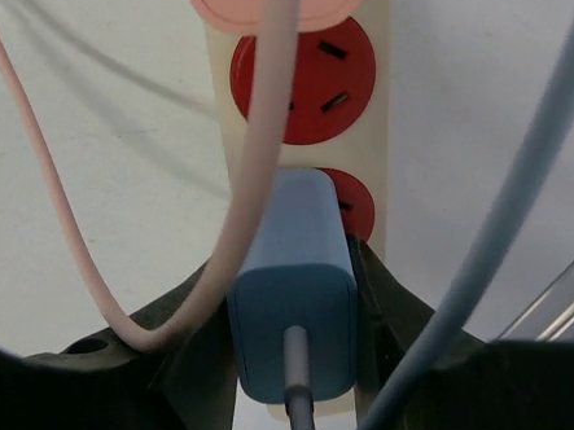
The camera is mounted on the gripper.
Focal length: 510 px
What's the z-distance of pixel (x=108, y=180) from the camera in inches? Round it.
About 6 inches.
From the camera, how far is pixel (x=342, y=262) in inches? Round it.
Roughly 4 inches.
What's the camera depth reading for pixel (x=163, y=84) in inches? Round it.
Estimated at 6 inches.
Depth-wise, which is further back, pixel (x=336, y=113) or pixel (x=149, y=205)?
I'd go with pixel (x=149, y=205).
